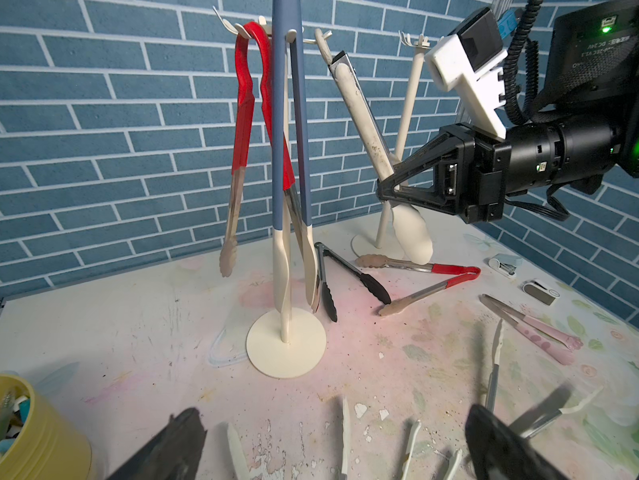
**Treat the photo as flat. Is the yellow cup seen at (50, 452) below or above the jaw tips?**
In the photo, the yellow cup seen at (50, 452) is below the jaw tips.

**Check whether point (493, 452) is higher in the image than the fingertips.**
No.

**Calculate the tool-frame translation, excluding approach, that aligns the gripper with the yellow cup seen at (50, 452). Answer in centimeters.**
The alignment correction needed for the yellow cup seen at (50, 452) in the end effector's frame is 25.7 centimeters left and 16.8 centimeters down.

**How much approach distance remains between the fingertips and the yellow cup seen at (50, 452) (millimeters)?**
The forward distance from the fingertips along the approach axis to the yellow cup seen at (50, 452) is 79 millimeters.

